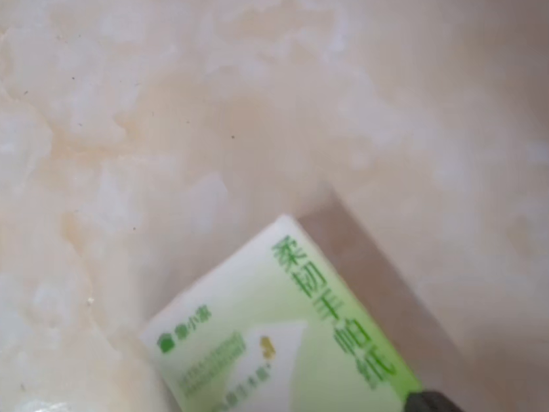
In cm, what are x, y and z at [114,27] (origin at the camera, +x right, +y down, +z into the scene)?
(-6.8, -7.0, 17.4)

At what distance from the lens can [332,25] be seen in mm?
172

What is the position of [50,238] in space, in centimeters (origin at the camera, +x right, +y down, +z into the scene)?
(-8.3, 1.1, 15.2)

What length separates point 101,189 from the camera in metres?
0.157

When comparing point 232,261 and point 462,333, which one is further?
point 462,333

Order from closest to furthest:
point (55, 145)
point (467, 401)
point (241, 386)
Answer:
point (241, 386), point (467, 401), point (55, 145)

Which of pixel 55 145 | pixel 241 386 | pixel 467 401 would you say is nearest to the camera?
pixel 241 386

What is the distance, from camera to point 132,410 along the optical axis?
13.7 cm

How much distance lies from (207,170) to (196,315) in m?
0.056

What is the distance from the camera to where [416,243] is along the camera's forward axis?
5.95 inches

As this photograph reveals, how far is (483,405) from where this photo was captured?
140 millimetres

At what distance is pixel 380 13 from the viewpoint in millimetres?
172

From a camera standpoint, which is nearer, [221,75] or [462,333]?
[462,333]

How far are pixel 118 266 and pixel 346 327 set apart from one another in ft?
0.260

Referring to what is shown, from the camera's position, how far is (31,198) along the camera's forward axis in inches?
6.13

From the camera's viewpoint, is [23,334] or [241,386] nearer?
[241,386]

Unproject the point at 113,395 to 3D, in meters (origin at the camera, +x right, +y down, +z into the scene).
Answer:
(-0.053, 0.057, 0.139)

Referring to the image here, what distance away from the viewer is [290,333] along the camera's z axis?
117 mm

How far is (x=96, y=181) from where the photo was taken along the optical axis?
0.516 ft

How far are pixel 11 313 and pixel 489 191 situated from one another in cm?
16.5

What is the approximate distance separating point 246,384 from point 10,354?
0.089 m

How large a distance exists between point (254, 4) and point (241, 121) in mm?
48

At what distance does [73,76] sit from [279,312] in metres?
0.124
